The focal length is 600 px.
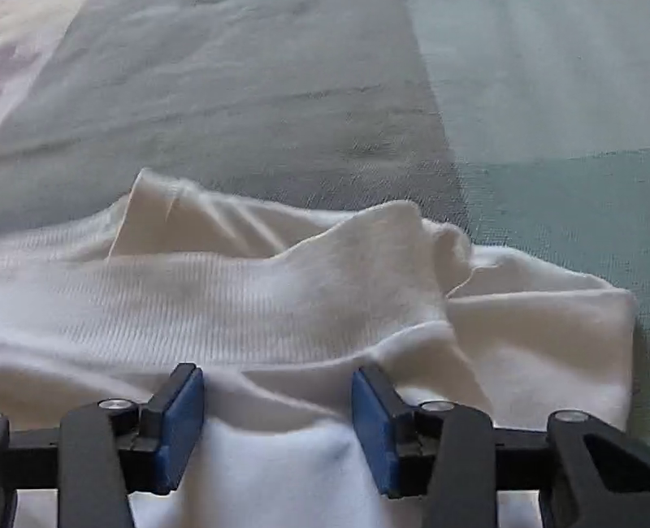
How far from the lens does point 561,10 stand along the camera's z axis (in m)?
0.312

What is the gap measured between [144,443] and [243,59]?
0.261 meters

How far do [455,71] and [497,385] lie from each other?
18.1 centimetres

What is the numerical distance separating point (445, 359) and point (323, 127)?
0.483ft

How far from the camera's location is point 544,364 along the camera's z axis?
158 mm

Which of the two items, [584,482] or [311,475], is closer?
[584,482]

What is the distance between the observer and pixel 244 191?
236 millimetres

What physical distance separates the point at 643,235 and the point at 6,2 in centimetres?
57.5

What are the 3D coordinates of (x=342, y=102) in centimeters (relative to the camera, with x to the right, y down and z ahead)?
(0.8, -7.3, 27.0)

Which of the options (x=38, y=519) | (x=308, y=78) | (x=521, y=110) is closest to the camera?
(x=38, y=519)

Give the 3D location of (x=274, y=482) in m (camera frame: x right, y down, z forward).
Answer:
(-0.011, 0.048, 0.128)

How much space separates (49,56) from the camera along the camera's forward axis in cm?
37.7

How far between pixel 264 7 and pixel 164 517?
32.3 cm

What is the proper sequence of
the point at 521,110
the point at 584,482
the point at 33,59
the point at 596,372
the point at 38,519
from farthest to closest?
1. the point at 33,59
2. the point at 521,110
3. the point at 596,372
4. the point at 38,519
5. the point at 584,482

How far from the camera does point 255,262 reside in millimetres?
196

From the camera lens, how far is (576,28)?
0.968ft

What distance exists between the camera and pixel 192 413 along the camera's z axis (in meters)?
0.124

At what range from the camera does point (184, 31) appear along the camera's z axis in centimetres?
35.6

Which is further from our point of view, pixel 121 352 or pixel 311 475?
pixel 121 352

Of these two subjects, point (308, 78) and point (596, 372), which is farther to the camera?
point (308, 78)

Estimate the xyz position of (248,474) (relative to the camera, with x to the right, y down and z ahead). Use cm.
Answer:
(-1.7, 4.7, 13.0)

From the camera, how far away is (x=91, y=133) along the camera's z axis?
0.289 meters

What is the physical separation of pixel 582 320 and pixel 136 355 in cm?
12.3
